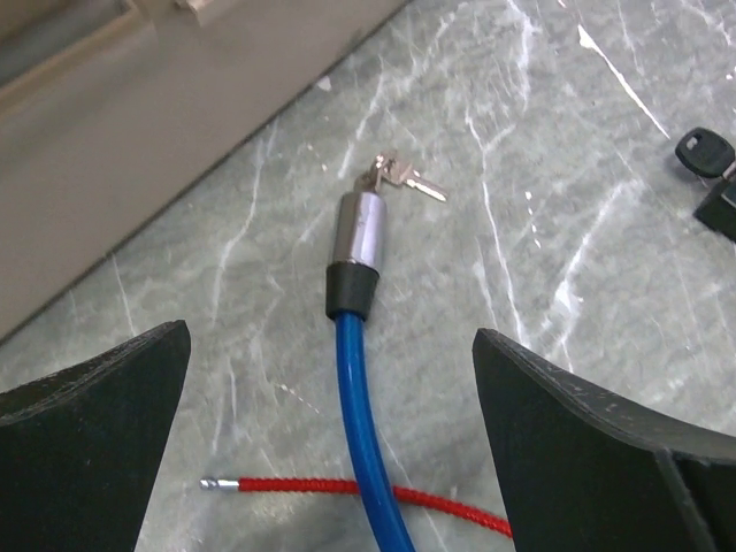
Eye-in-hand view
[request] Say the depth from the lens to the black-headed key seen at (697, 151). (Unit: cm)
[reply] ~26.9 centimeters
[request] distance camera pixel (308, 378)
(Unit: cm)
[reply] ~22.0 centimeters
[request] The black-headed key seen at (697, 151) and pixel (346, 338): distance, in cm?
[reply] ~21.4 centimeters
